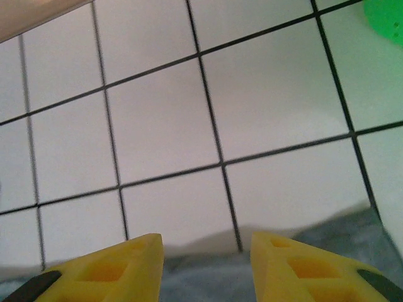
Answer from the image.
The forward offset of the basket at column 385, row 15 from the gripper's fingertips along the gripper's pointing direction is 0.12 m.
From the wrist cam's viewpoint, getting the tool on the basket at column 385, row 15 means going up.
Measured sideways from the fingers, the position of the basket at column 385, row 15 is 0.12 m right.
